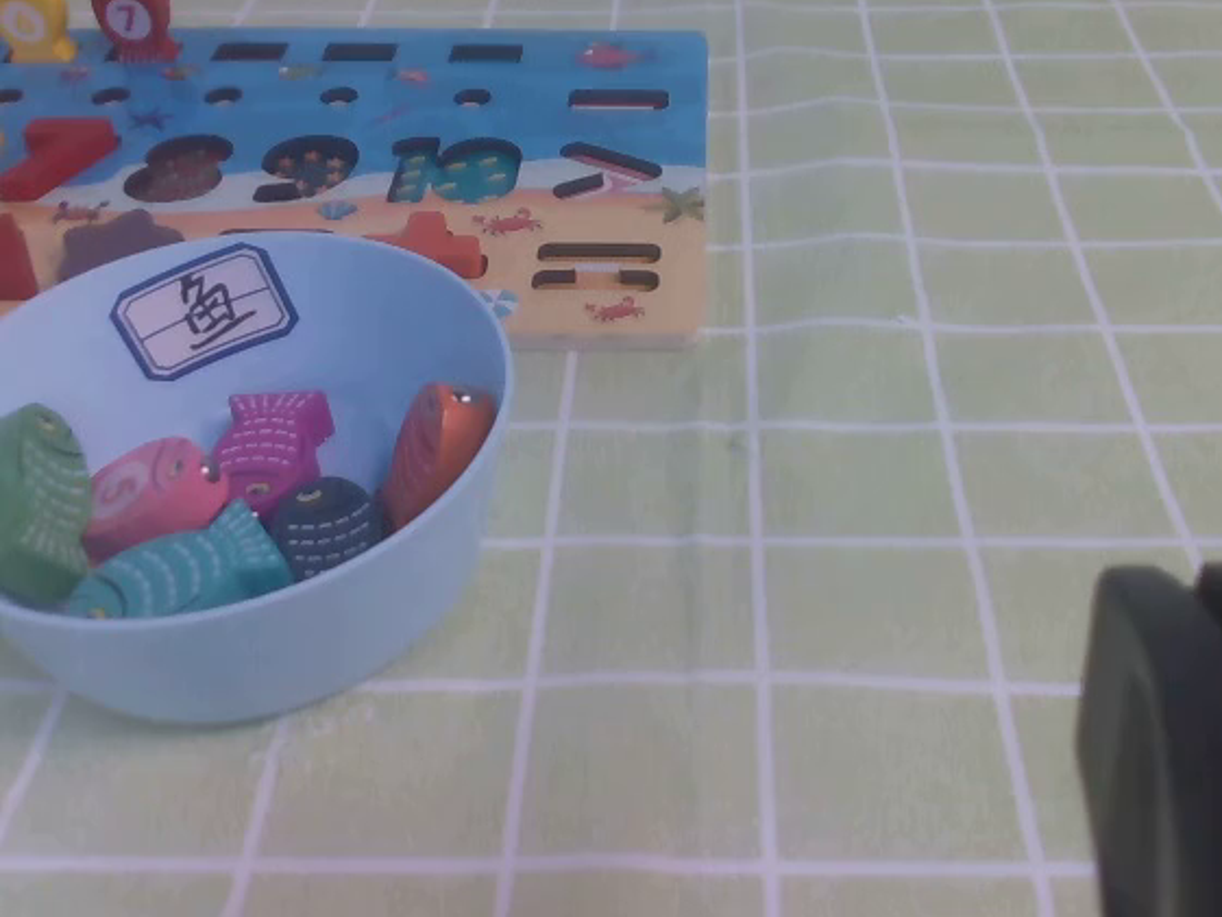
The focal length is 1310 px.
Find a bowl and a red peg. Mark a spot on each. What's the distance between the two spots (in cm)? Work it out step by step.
Bowl: pixel (284, 645), depth ~ 23.7 cm
Red peg: pixel (131, 5), depth ~ 46.1 cm
Gap across the image ~ 21.8 cm
Depth gap = 46.1 - 23.7 = 22.4 cm
Total distance = sqrt(gap across the image**2 + depth gap**2) = sqrt(21.8**2 + 22.4**2) = 31.3 cm
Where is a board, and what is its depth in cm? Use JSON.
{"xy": [654, 133], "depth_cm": 42.8}
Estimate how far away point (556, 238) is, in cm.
38.4
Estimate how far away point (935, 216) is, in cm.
39.4
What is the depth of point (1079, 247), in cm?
38.0
